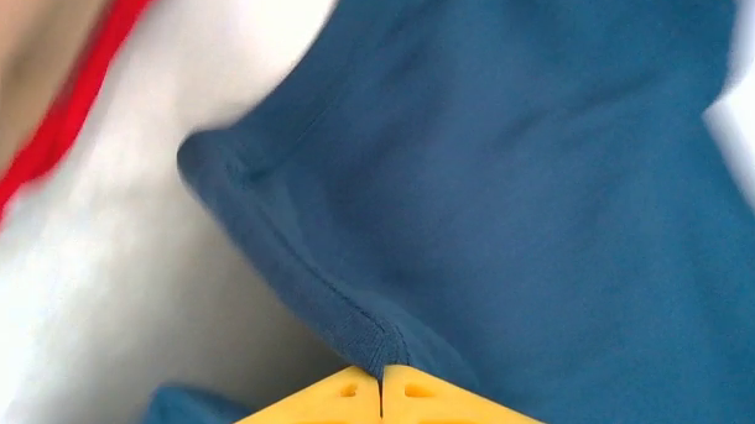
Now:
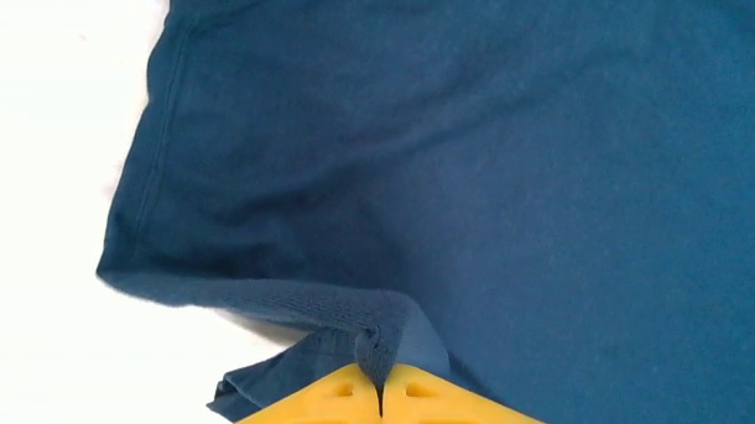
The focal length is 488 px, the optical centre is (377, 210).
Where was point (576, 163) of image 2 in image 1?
hidden
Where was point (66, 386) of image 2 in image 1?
out of view
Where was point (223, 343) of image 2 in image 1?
out of view
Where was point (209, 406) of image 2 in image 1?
out of view
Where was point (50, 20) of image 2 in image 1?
out of view
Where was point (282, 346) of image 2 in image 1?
out of view
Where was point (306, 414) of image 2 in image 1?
on the gripper
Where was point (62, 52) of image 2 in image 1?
out of view
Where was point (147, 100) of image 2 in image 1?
out of view
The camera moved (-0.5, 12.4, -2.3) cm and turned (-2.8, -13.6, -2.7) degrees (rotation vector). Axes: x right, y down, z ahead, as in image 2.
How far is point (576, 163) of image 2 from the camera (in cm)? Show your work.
In image 1: hidden, so can't triangulate
Depth by eye ≈ 28.0 cm
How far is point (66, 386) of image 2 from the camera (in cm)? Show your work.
In image 1: out of view, so can't triangulate
Depth by eye ≈ 23.8 cm
